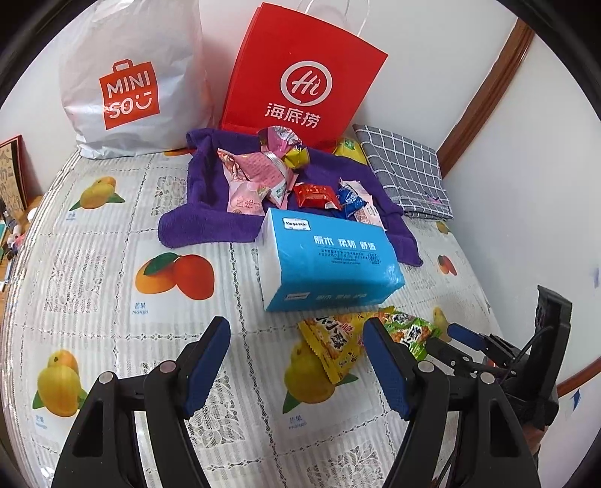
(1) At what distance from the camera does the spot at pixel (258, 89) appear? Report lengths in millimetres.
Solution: About 281 millimetres.
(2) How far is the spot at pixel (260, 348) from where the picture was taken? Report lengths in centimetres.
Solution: About 19.9 centimetres.
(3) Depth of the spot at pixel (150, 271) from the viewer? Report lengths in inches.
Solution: About 7.7 inches.
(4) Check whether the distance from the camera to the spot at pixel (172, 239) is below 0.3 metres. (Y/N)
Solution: Y.
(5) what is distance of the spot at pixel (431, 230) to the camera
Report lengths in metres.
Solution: About 0.488 metres.
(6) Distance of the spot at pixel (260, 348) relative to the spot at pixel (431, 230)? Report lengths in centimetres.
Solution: About 48.7 centimetres.
